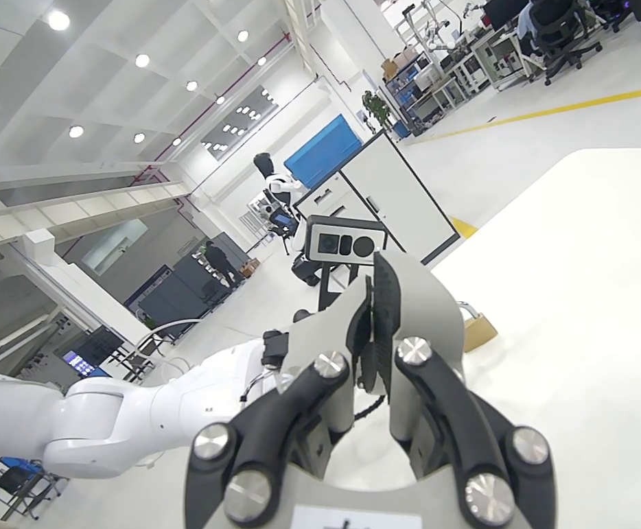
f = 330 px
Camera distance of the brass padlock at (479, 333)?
0.3 m
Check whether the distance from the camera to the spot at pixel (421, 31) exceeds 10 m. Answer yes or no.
no
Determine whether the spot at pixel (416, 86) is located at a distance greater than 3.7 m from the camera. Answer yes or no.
yes
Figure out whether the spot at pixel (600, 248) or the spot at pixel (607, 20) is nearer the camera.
the spot at pixel (600, 248)
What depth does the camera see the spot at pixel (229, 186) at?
7.0 m
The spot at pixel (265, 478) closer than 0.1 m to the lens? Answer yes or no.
yes
